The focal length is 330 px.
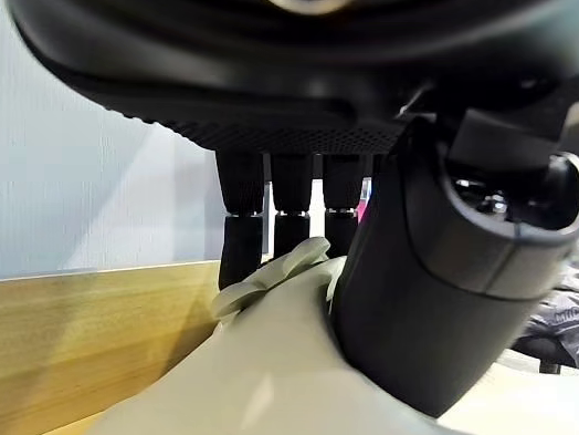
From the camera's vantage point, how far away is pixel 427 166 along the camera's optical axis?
0.173 feet

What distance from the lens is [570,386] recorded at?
0.368ft

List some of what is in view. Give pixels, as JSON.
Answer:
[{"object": "cream slipper", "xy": [277, 387]}]

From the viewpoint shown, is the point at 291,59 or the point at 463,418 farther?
the point at 463,418

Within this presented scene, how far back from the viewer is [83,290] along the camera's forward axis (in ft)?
0.591

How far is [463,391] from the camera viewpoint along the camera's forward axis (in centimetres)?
7.4

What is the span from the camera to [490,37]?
1.71 inches

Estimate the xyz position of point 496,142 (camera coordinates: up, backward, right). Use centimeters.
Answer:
(1.2, -5.1, 3.3)

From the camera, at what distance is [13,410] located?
0.528ft

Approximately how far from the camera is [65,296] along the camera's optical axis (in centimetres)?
17.5

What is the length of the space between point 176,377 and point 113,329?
0.102m

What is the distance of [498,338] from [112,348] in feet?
0.624

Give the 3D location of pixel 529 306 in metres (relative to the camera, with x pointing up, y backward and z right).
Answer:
(-0.017, -0.062, 0.047)

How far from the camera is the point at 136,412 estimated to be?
0.336 feet

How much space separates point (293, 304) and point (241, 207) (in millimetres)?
64

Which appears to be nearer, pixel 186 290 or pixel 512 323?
pixel 512 323

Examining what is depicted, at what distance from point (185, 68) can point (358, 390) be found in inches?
2.86

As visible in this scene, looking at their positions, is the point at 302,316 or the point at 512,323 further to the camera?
the point at 302,316
